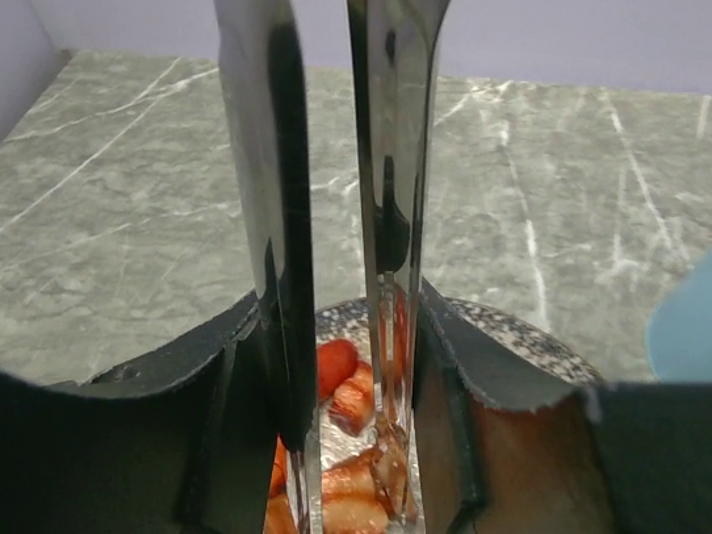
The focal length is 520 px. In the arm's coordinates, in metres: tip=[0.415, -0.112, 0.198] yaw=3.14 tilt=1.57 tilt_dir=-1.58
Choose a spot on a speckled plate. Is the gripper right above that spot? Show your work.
Speckled plate: pixel (530, 343)
Going straight down, the gripper lands at: (360, 452)
Gap right in the picture ~ 0.100 m
Gap up in the picture ~ 0.059 m
Picture right, in the arm's axes = (cos(yaw), sin(yaw)) = (cos(3.14), sin(3.14)) = (-1.000, 0.002)
Picture up, in the arm's axes = (-sin(yaw), cos(yaw)) = (-0.002, -1.000)
Move = gap right * picture right + gap up * picture up = 0.100 * (-1.000, 0.002) + 0.059 * (-0.002, -1.000) = (-0.100, -0.059) m
Target = tip + move = (0.415, -0.112) + (-0.100, -0.059) = (0.315, -0.171) m
Length of the move = sqrt((-0.100)**2 + (-0.059)**2) = 0.116 m
Lined up (within 0.02 m)? 0.116 >= 0.02, so no
